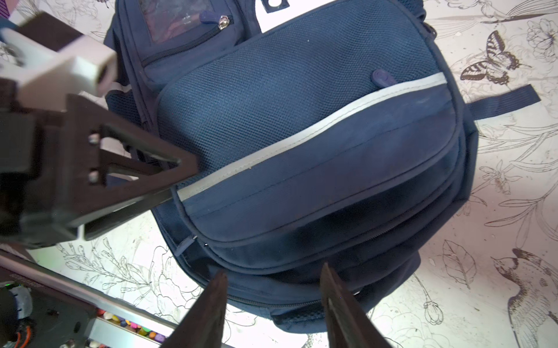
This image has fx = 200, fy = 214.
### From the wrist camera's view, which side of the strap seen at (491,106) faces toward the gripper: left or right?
left

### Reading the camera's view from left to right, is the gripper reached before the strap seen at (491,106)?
yes

